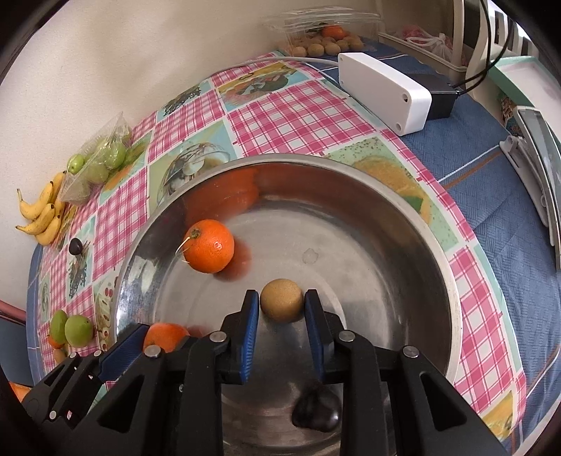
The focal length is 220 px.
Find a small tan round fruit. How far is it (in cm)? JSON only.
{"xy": [281, 300], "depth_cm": 11.5}
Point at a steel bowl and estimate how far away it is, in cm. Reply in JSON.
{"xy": [314, 222], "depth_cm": 14.6}
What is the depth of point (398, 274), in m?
0.113
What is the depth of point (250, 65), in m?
0.290
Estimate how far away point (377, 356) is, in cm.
7.0
